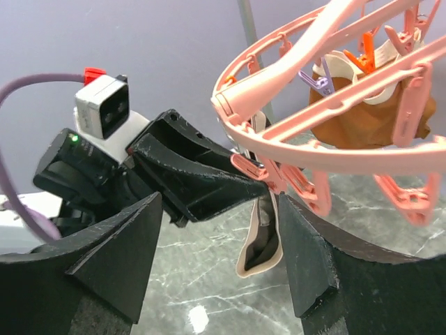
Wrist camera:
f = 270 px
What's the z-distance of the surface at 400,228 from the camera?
Approx. 51.7 centimeters.
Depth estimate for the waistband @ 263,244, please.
Approx. 45.2 centimeters.
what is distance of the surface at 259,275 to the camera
Approx. 53.8 centimeters.
